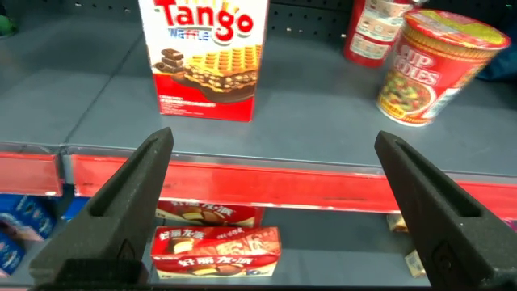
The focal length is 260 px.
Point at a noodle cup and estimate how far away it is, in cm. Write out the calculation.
Location: (437, 65)
Edges: (426, 125), (461, 16)
Size in pixels = sqrt((461 - 426)**2 + (125 - 16)**2) = 114 px
Actual size ~ 12.5 cm
Distance from the camera = focal length * actual size / size in pixels = 260 * 12.5 / 114 = 28.5 cm
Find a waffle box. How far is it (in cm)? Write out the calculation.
Location: (202, 56)
Edges: (149, 61), (261, 61)
Size in pixels = 261 - 149 = 112 px
Actual size ~ 10.6 cm
Distance from the camera = focal length * actual size / size in pixels = 260 * 10.6 / 112 = 24.6 cm
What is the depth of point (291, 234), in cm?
70.6
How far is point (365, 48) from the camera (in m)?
0.419
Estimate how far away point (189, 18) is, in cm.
22.6
